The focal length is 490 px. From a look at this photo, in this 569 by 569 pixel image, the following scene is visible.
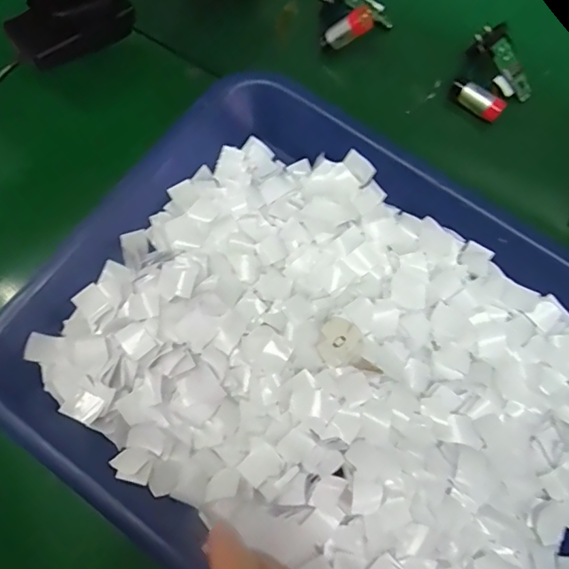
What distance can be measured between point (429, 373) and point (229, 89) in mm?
208

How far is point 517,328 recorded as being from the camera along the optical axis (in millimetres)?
281

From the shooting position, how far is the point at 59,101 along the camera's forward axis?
1.150 ft

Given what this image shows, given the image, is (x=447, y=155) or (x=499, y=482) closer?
(x=499, y=482)

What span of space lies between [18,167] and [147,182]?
0.453ft

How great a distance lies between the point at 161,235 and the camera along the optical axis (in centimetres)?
29.2

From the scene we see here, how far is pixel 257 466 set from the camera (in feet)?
0.841

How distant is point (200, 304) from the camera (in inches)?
10.69

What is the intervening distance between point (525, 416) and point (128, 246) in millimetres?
244

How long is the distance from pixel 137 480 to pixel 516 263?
237 millimetres

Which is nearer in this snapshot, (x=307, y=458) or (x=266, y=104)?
(x=307, y=458)

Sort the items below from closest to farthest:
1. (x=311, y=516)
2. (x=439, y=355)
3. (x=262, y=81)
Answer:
(x=311, y=516) < (x=439, y=355) < (x=262, y=81)

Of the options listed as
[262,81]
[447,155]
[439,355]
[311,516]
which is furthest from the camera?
[447,155]

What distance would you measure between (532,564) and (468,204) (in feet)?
0.629

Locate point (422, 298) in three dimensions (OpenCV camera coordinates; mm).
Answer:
(80, 8, 283)

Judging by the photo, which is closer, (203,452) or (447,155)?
(203,452)

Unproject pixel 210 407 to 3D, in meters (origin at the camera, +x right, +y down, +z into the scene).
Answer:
(-0.039, 0.065, 0.260)

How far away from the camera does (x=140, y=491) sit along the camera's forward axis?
0.797 feet

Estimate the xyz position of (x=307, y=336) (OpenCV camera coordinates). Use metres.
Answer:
(0.013, 0.029, 0.275)

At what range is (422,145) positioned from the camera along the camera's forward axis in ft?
1.140

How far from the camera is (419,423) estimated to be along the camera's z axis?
0.260 meters

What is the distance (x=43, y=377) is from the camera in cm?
26.7
